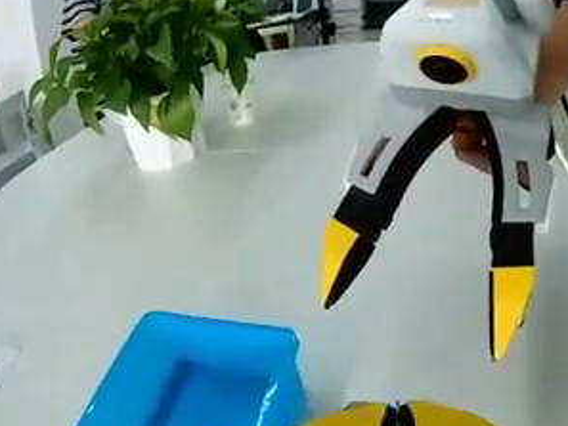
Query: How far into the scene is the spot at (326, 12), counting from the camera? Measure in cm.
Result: ~182.6 cm
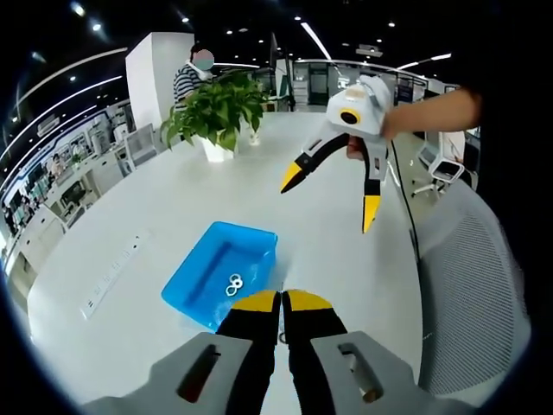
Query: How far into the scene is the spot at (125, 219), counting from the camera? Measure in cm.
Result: ~41.7 cm
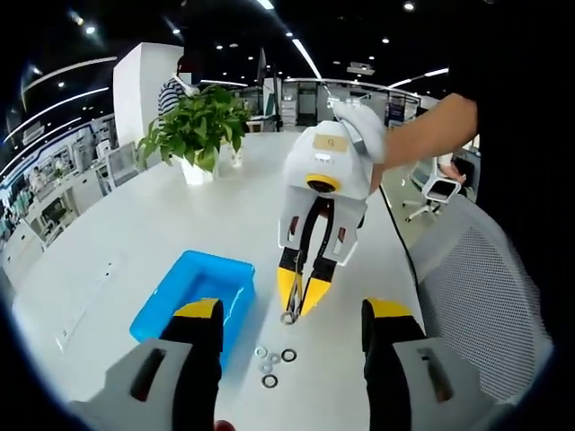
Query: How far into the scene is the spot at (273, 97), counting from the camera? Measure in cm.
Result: ~160.1 cm
